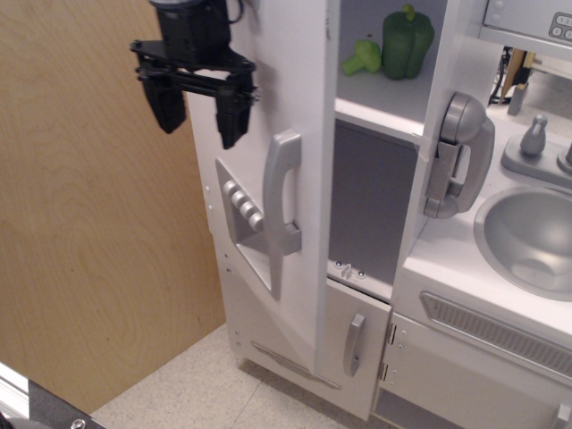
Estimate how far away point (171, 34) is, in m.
0.368
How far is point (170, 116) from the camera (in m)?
0.431
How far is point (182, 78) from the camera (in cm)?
39.9
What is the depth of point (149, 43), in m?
0.403
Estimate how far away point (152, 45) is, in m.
0.401
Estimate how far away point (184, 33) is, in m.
0.362
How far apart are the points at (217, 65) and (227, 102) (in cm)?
2.5
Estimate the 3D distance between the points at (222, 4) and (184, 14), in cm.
4.0
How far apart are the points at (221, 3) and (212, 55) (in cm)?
3.6
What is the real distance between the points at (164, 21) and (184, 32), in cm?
1.6
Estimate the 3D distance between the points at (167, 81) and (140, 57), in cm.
2.7
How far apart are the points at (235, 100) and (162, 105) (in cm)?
7.0
